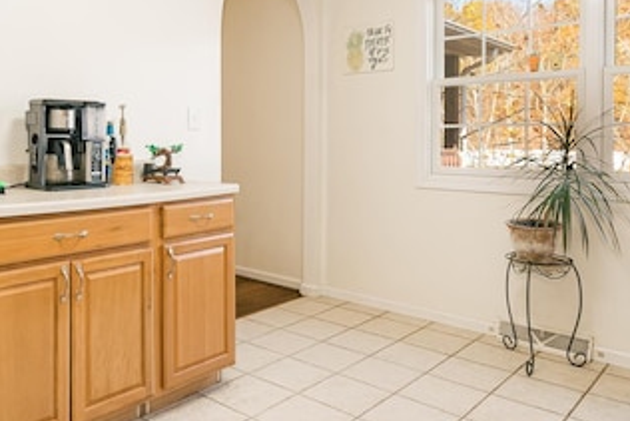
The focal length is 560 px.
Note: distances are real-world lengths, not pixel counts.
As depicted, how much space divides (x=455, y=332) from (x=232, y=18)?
10.1 ft

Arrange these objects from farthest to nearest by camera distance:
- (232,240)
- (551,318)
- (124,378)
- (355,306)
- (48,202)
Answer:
(355,306), (551,318), (232,240), (124,378), (48,202)

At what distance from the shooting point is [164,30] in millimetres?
3065

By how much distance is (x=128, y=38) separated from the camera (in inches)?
113

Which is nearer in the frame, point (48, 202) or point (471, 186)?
point (48, 202)

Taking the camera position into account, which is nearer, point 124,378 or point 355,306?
point 124,378

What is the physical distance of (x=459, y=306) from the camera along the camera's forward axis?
3843mm

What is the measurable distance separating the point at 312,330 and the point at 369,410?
1046 millimetres

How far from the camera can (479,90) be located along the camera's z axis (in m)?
3.74

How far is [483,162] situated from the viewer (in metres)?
3.75

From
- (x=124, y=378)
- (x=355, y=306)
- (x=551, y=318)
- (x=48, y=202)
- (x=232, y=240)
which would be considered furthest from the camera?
(x=355, y=306)

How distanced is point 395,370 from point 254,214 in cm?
212

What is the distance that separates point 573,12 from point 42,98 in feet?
9.81

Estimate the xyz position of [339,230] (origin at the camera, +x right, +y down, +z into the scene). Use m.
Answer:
(0.17, 0.13, 4.35)

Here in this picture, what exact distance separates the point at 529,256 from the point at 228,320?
1626 mm

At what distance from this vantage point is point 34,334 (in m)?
1.99

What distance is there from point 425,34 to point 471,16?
31 cm

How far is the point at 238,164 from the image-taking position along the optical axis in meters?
4.92

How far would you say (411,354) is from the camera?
3398 mm

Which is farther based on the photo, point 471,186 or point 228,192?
point 471,186

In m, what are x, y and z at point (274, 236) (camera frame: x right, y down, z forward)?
(-0.37, 0.20, 4.80)

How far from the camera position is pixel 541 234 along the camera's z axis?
10.3 ft

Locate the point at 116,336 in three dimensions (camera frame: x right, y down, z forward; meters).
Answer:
(-0.81, 0.50, 2.29)
